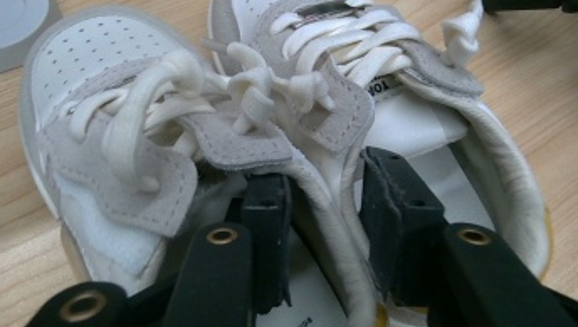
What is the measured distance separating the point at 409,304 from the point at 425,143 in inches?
1.94

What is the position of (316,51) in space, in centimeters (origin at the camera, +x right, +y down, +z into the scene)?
(0.8, -3.2, 10.2)

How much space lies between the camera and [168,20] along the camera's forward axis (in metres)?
0.173

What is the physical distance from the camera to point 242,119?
83mm

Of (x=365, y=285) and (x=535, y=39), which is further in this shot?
(x=535, y=39)

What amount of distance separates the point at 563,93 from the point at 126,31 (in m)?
0.203

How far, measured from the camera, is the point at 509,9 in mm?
183

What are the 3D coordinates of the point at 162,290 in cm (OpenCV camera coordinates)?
(-2.3, 2.3, 6.6)

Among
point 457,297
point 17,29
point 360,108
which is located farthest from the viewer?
point 17,29

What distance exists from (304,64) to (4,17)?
14.7 centimetres

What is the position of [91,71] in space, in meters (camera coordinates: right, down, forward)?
(-0.063, -0.029, 0.115)

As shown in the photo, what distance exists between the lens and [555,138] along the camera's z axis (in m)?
0.172

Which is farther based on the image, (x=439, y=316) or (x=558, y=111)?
(x=558, y=111)

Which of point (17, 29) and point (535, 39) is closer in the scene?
point (17, 29)

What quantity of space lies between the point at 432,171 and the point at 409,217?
0.047 m

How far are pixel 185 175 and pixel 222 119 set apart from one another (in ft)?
0.050

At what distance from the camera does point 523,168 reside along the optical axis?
0.092 meters

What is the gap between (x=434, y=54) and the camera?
10.6cm

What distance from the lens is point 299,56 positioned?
0.091m

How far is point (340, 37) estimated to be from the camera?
10.7cm

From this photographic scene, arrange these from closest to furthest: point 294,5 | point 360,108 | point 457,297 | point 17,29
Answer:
1. point 457,297
2. point 360,108
3. point 294,5
4. point 17,29

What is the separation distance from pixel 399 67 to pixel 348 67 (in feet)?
0.049

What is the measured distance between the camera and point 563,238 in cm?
15.5
